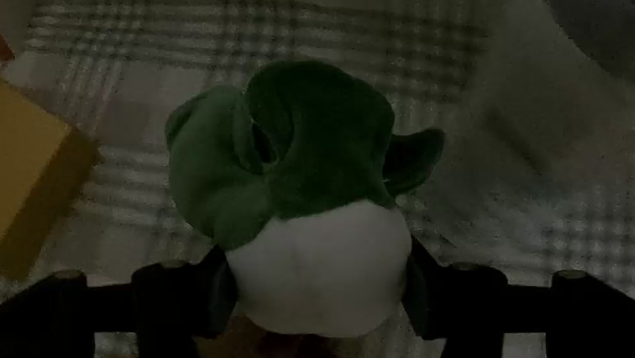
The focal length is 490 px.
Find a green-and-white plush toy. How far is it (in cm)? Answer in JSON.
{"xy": [291, 170], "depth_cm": 10.9}
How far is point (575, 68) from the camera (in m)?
0.106
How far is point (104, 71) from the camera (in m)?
0.271
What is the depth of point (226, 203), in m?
0.111
